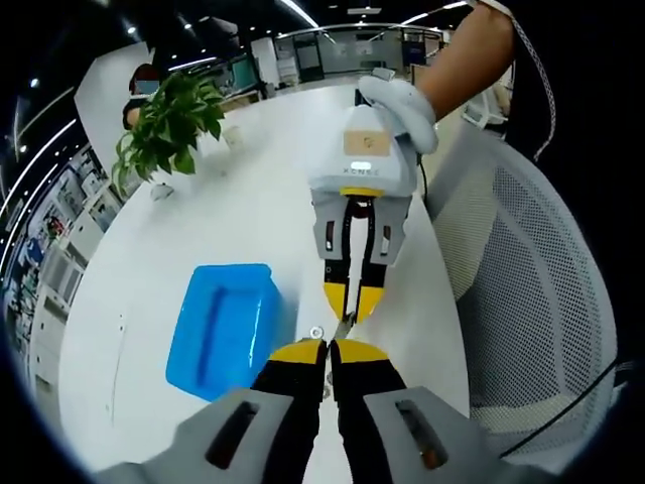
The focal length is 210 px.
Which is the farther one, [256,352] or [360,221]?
[360,221]

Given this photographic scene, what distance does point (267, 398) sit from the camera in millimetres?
52

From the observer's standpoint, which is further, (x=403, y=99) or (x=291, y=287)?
(x=291, y=287)

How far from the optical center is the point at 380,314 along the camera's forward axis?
0.238 metres

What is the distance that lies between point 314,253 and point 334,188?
0.199 metres

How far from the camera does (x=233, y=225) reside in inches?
15.26

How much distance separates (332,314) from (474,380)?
24.7 centimetres

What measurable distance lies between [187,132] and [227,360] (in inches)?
21.13

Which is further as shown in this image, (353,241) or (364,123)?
(353,241)

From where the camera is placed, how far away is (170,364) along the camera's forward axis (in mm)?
171

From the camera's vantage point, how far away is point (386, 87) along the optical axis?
0.299ft

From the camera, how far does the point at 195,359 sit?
0.211 meters

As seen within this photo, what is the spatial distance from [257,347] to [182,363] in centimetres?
11.7

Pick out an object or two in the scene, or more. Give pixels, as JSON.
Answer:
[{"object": "mesh office chair", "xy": [544, 283]}]

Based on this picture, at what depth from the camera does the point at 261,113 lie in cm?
101.6

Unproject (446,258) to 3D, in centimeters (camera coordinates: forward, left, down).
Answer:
(32.6, -20.9, 2.8)

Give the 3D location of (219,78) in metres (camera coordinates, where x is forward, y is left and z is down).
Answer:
(4.443, 3.299, -5.054)

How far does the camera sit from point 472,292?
26.2 centimetres
